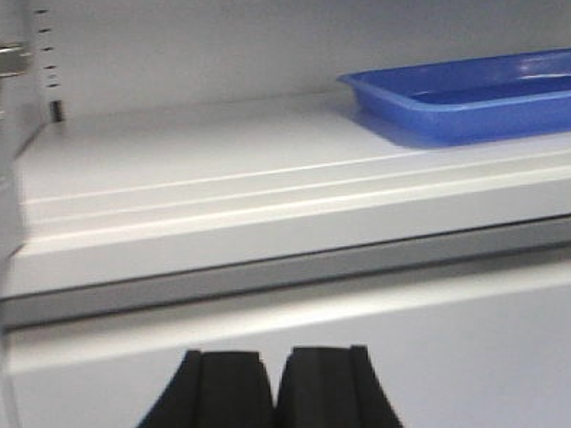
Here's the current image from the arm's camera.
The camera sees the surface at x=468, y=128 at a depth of 0.510 m.
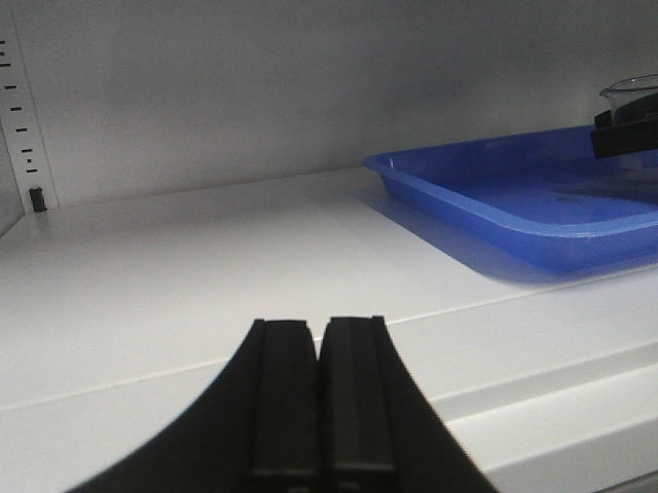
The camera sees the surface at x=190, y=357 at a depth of 0.221 m.
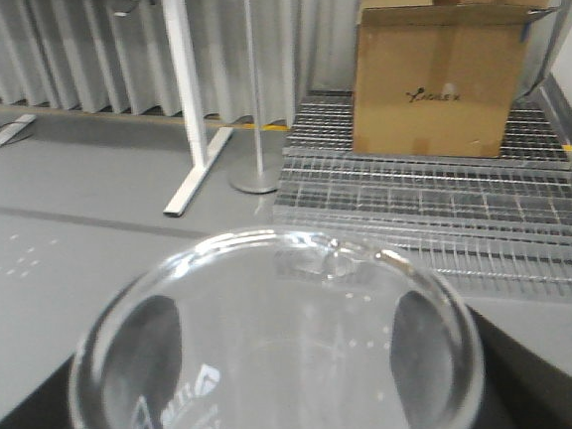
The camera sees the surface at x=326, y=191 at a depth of 1.667 m.
